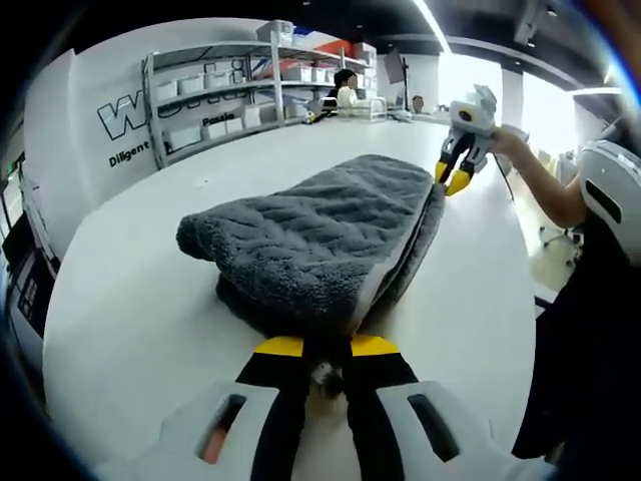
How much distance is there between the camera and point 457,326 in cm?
12.6

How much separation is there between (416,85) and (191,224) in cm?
602.1

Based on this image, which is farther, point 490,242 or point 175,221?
point 175,221

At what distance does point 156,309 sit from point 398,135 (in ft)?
3.003

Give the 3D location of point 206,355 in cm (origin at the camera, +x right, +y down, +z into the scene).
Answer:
(-8.4, 8.2, 11.8)

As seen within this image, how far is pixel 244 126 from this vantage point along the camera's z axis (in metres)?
2.263

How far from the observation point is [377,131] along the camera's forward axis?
851 mm

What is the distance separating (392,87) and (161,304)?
596.3 centimetres

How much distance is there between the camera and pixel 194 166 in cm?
60.7

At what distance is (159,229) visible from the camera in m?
0.271

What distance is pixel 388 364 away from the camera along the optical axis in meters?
0.074

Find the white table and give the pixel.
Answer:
[129,300]

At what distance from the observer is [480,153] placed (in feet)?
0.841

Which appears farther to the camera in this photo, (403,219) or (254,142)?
(254,142)

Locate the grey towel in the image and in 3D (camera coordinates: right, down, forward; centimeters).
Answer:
(321,241), at (-0.3, 0.1, 14.5)

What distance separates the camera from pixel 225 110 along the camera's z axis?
2.247 meters

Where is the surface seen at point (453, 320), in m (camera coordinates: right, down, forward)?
(0.097, 0.060, 0.131)

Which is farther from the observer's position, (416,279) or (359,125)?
(359,125)

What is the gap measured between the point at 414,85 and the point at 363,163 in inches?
227.15
